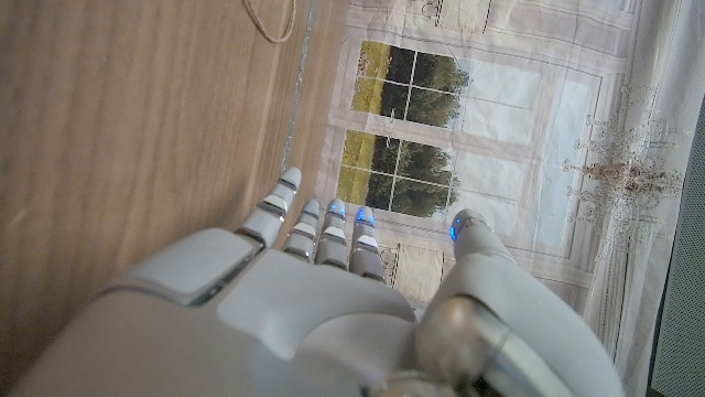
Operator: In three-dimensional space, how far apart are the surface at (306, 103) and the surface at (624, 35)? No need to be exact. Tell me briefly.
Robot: Looks like 746 mm.
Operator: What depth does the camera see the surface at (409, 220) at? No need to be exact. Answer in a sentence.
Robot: The depth is 558 mm.
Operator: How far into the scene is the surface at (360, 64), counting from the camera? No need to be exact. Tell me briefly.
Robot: Roughly 556 mm from the viewpoint.
